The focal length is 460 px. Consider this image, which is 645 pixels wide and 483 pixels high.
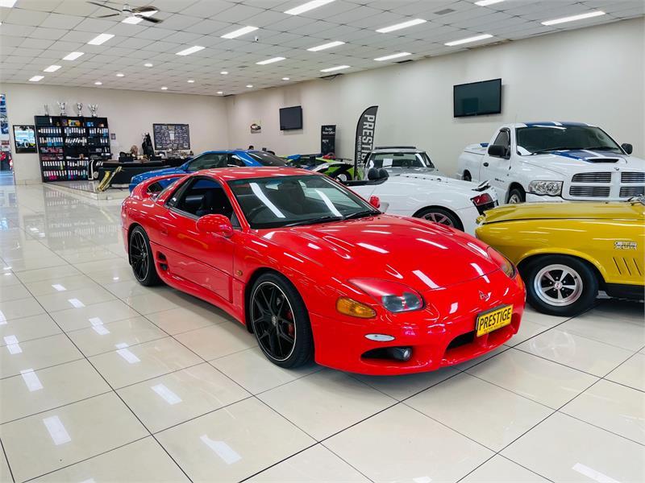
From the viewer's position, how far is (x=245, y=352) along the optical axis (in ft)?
9.75

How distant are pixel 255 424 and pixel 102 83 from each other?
18701 mm

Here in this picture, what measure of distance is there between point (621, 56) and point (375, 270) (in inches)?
398

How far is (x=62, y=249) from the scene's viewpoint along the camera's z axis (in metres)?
6.16

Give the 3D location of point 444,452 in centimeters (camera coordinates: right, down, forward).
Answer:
(52, 90, 196)

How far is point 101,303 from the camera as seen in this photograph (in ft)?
13.0

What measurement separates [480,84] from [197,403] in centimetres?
1190

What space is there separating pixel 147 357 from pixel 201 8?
748 cm

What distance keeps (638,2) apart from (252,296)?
30.8 ft

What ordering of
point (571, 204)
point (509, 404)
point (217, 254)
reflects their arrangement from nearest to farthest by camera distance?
point (509, 404)
point (217, 254)
point (571, 204)

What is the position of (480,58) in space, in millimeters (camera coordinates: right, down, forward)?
(4149, -4828, 12133)

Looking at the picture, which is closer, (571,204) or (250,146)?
(571,204)

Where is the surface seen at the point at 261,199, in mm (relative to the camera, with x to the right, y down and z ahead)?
(-426, -296, 3227)

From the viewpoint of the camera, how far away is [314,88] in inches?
691

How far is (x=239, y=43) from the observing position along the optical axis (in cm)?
1119

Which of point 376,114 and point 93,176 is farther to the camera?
point 93,176

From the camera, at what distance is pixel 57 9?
27.1 ft

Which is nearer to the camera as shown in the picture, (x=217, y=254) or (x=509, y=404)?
(x=509, y=404)

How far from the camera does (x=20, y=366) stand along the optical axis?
9.30ft

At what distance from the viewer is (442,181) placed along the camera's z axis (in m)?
5.45

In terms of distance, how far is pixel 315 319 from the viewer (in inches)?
94.7

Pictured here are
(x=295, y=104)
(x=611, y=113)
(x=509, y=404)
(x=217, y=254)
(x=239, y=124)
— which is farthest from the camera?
(x=239, y=124)

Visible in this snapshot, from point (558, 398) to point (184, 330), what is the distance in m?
2.42
